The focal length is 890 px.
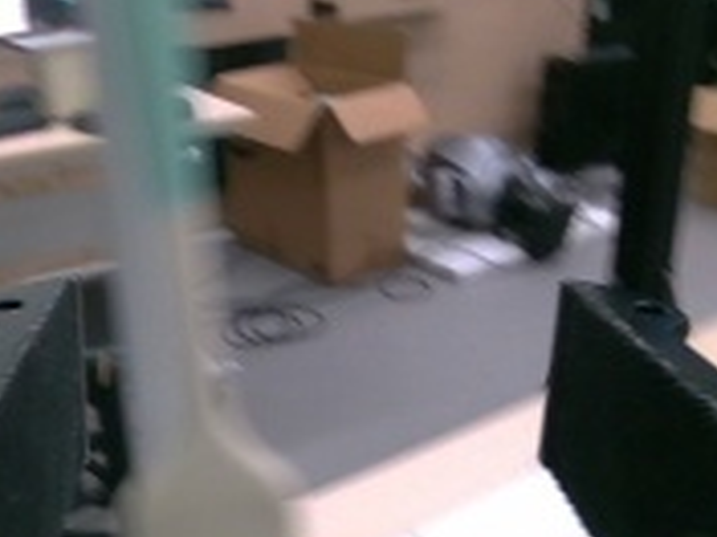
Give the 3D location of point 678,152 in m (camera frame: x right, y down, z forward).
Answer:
(0.513, -0.188, 1.539)

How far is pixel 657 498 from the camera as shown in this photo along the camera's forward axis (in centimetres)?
8.8

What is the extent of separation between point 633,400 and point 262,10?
2911 mm

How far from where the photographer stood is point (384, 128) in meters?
2.41

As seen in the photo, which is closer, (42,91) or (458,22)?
(42,91)

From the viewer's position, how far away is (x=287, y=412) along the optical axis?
192.2 cm

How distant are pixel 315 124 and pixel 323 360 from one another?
2.140 feet

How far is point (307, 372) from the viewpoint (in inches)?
82.18

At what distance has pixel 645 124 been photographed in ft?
5.02

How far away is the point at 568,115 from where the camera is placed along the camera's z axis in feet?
11.09

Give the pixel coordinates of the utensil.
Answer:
(152, 120)

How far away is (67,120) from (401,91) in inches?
41.22

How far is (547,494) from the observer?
58.1 centimetres

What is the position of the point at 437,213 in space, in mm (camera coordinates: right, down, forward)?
(237, -171, 2852)

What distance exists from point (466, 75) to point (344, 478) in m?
1.99

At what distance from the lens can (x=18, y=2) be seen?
1762mm

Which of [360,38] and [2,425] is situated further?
[360,38]

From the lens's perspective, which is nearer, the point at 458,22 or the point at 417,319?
the point at 417,319
